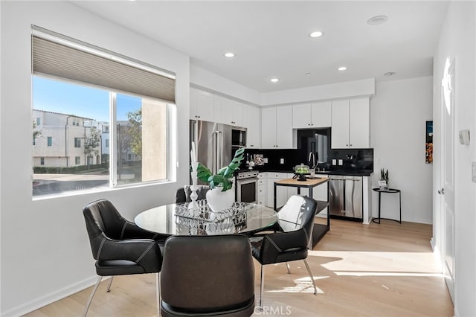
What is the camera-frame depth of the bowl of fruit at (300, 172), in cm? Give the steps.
Edge pixels: (294, 172), (310, 172)
Physical size across the line of sight ≈ 25.2 cm
Size in the image = 310 - 294 = 16 px
Focal length ≈ 270 px
Distance = focal length · physical size / size in the image = 270 · 25.2 / 16 = 425.2 cm
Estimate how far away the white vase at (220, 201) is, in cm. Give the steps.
Edge pixels: (206, 199), (234, 199)
Physical size across the line of sight ≈ 23.4 cm
Size in the image = 234 - 206 = 28 px
Distance = focal length · physical size / size in the image = 270 · 23.4 / 28 = 225.6 cm
